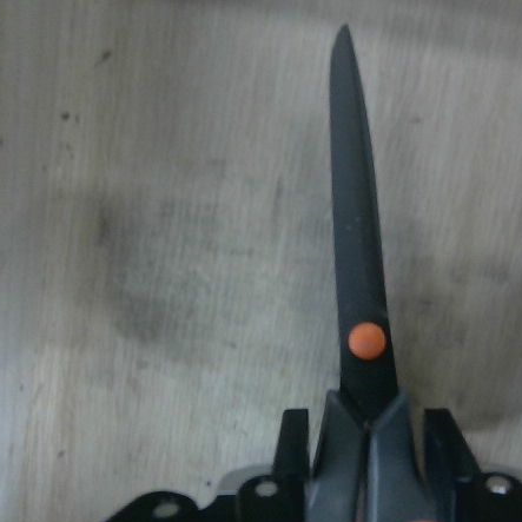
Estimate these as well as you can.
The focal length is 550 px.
What translation, sideways and vertical only, points the jaws at the orange pivot rivet at column 365, row 341 (metres)? Tell me briefly.
=> That's 0.002m left and 0.045m up.
